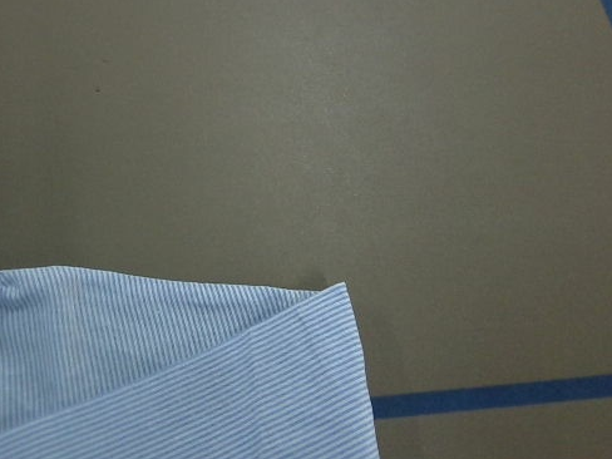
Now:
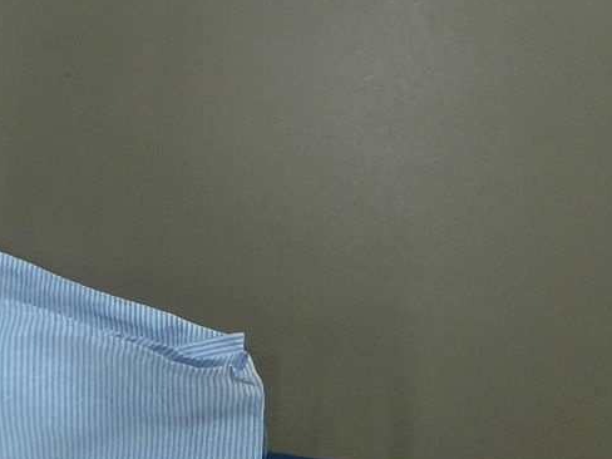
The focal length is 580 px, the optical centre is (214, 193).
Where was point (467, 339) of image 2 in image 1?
[538, 249]
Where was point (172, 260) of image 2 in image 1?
[249, 237]
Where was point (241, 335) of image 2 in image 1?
[341, 285]
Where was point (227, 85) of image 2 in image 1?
[255, 73]
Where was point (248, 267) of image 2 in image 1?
[324, 228]
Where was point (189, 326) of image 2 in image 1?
[287, 293]
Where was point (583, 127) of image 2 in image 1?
[572, 52]
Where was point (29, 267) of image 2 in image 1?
[110, 274]
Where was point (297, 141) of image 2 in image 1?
[334, 108]
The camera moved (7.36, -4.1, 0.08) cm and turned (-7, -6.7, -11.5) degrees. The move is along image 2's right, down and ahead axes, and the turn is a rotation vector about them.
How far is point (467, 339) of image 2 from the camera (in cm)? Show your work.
Match in image 1: (538, 249)
Lens distortion: small
Corrected for the turn = (538, 249) rotated by (7, 6.7, 11.5) degrees = (617, 254)
Shift in x = 617 − 467 = 150 px
Pixels from centre = 617 − 214 = 403 px
Depth = (focal length × move right − pixels from centre × move ahead) / shift = (580 × 7.36 − 403 × 0.08) / 150 = (4268.8 − 32.24) / 150 = 4236.56 / 150 = 28.2 cm
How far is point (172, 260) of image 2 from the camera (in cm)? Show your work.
Match in image 1: (249, 237)
Lens distortion: small
Corrected for the turn = (249, 237) rotated by (7, 6.7, 11.5) degrees = (315, 180)
Shift in x = 315 − 172 = 143 px
Pixels from centre = 315 − 214 = 101 px
Depth = (focal length × move right − pixels from centre × move ahead) / shift = (580 × 7.36 − 101 × 0.08) / 143 = (4268.8 − 8.08) / 143 = 4260.72 / 143 = 29.8 cm
